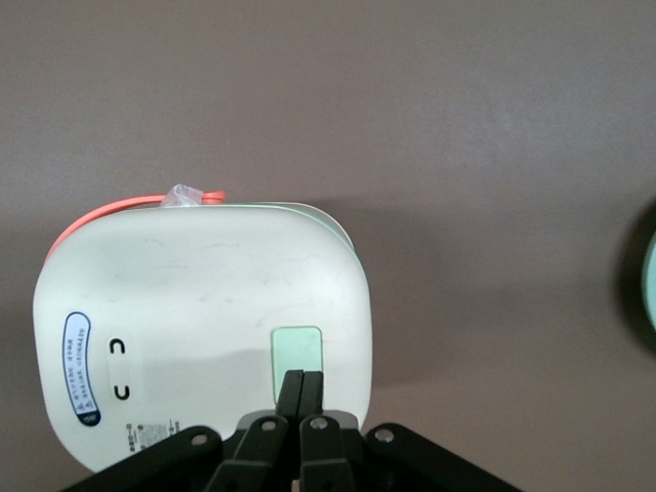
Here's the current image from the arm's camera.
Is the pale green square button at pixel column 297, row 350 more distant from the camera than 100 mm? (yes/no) yes
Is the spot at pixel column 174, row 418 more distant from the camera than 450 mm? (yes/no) no
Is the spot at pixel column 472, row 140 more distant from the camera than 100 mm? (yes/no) yes
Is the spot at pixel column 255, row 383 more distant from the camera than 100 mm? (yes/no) yes
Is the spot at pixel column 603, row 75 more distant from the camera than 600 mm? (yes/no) no
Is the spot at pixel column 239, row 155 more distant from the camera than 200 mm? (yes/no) yes
